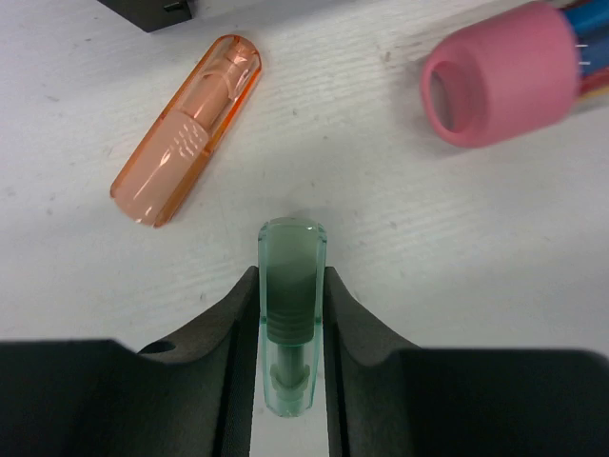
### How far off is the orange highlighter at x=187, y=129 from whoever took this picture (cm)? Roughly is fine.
Approx. 15 centimetres

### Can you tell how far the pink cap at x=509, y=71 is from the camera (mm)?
Approx. 114 millimetres

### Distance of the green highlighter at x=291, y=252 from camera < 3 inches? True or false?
False

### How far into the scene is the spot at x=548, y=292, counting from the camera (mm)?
Approx. 174 millimetres

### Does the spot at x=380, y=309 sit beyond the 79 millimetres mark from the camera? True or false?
True

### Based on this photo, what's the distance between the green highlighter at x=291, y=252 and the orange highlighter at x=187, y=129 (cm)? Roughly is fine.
Approx. 6 centimetres

